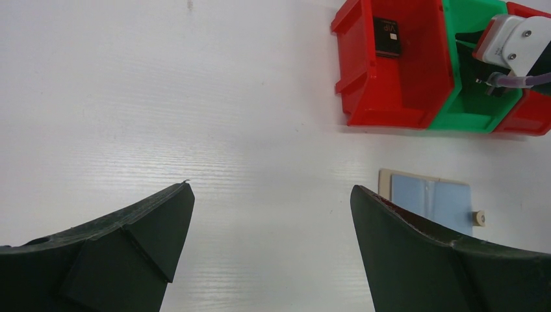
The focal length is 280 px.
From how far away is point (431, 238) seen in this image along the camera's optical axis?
0.249ft

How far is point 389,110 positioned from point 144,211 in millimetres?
311

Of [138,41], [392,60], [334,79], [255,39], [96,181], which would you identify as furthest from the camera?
[392,60]

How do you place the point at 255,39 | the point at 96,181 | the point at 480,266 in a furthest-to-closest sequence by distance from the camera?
the point at 255,39, the point at 96,181, the point at 480,266

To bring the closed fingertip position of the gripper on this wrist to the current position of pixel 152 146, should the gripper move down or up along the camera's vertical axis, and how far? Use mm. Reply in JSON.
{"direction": "up", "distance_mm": 30}

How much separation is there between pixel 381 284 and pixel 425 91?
33.6 cm

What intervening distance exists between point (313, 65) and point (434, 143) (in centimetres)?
21.4

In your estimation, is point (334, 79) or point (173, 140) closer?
point (173, 140)

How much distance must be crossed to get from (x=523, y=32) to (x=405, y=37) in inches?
6.39

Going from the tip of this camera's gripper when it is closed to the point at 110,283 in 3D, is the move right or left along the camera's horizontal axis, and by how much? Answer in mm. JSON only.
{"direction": "left", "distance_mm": 43}

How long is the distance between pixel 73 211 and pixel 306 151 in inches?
9.81

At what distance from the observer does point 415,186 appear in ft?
1.268

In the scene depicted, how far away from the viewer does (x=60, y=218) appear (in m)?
0.258

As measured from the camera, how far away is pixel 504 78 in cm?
29.6

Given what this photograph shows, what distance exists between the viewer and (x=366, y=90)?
1.025ft

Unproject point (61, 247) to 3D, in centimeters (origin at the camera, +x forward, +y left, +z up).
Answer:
(6.3, 4.9, -2.0)

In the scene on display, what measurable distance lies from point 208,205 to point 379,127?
23.3 centimetres

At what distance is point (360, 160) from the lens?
1.208 ft

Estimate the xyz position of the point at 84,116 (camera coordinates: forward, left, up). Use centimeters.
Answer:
(27.8, 19.4, 4.3)

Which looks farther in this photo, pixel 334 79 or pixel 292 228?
pixel 334 79

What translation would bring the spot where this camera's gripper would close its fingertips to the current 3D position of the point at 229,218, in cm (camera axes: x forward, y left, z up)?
(15.6, 5.0, -4.8)

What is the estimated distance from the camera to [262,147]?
330 mm

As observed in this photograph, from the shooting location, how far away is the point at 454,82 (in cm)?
33.6

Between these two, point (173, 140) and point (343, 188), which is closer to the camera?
point (173, 140)

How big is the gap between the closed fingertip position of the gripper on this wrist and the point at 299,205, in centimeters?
18.9

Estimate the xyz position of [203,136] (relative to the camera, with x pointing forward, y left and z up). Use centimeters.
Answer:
(31.1, 8.4, 2.6)

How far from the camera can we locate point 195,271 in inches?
11.27
